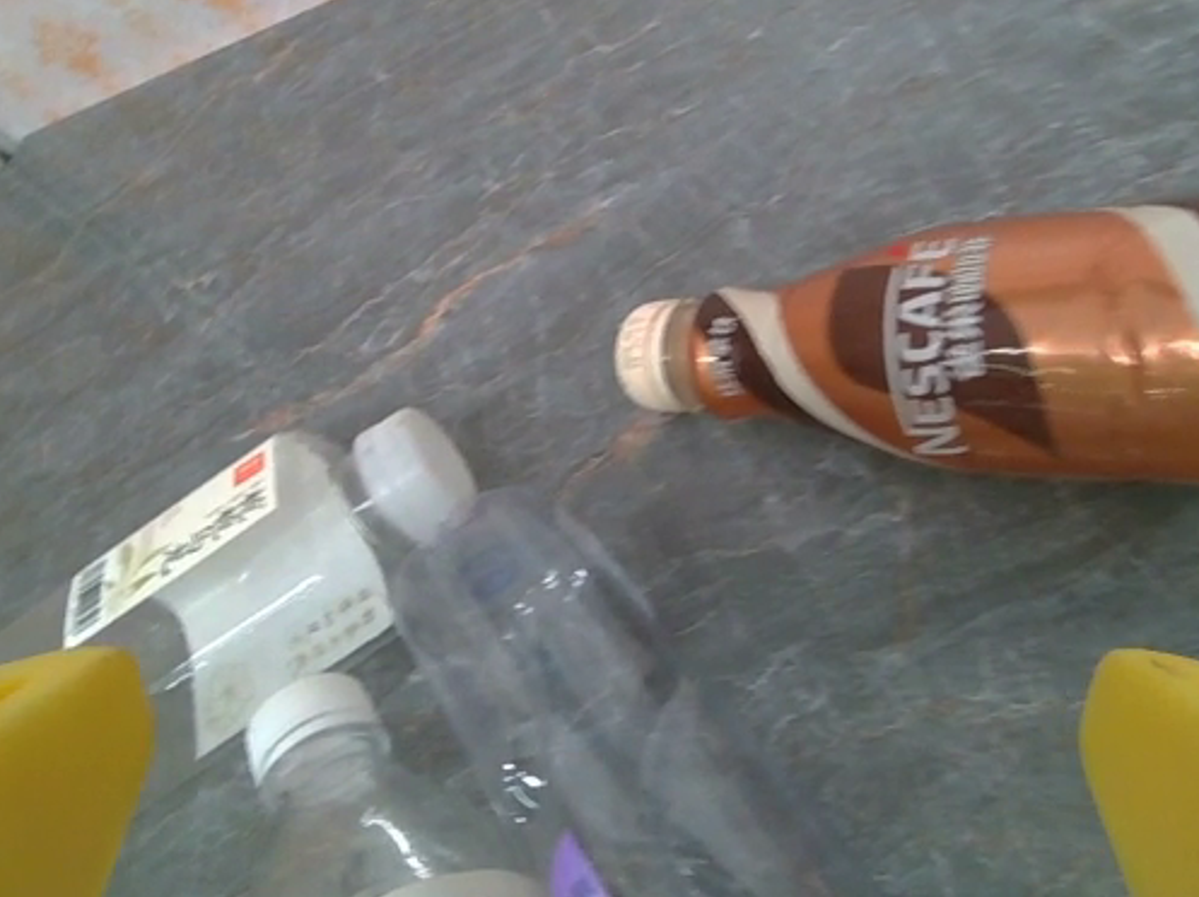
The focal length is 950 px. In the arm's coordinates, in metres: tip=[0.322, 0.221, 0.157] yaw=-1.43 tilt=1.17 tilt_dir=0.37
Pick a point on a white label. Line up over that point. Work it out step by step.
White label: at (235, 497)
Going straight down, the gripper lands at: (940, 881)
Offset right in the image ≈ -0.177 m
Offset up in the image ≈ 0.106 m
Image right, in the arm's axes = (cos(yaw), sin(yaw)) = (cos(-1.43), sin(-1.43)) = (0.140, -0.990)
Image up, in the arm's axes = (-sin(yaw), cos(yaw)) = (0.990, 0.140)
Move = offset right × image right + offset up × image up = -0.177 × (0.140, -0.990) + 0.106 × (0.990, 0.140) = (0.080, 0.190) m
Goal = tip + move = (0.322, 0.221) + (0.080, 0.190) = (0.402, 0.411) m
Length of the move = √(0.080² + 0.190²) = 0.206 m
Lined up already (within 0.02 m)? 0.206 ≥ 0.02, so no
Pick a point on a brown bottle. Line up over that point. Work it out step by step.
Brown bottle: at (1120, 346)
Going straight down, the gripper lands at: (940, 881)
Offset right in the image ≈ 0.062 m
Offset up in the image ≈ 0.078 m
Image right, in the arm's axes = (cos(yaw), sin(yaw)) = (cos(-1.43), sin(-1.43)) = (0.140, -0.990)
Image up, in the arm's axes = (-sin(yaw), cos(yaw)) = (0.990, 0.140)
Move = offset right × image right + offset up × image up = 0.062 × (0.140, -0.990) + 0.078 × (0.990, 0.140) = (0.086, -0.050) m
Goal = tip + move = (0.322, 0.221) + (0.086, -0.050) = (0.408, 0.171) m
Length of the move = √(0.086² + (-0.050)²) = 0.099 m
Lined up already (within 0.02 m)? 0.099 ≥ 0.02, so no
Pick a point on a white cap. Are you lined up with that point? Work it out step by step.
White cap: at (413, 468)
Going straight down, the gripper lands at: (940, 881)
Offset right in the image ≈ -0.118 m
Offset up in the image ≈ 0.107 m
Image right, in the arm's axes = (cos(yaw), sin(yaw)) = (cos(-1.43), sin(-1.43)) = (0.140, -0.990)
Image up, in the arm's axes = (-sin(yaw), cos(yaw)) = (0.990, 0.140)
Move = offset right × image right + offset up × image up = -0.118 × (0.140, -0.990) + 0.107 × (0.990, 0.140) = (0.089, 0.132) m
Goal = tip + move = (0.322, 0.221) + (0.089, 0.132) = (0.411, 0.353) m
Length of the move = √(0.089² + 0.132²) = 0.159 m
Lined up (within 0.02 m)? 0.159 ≥ 0.02, so no
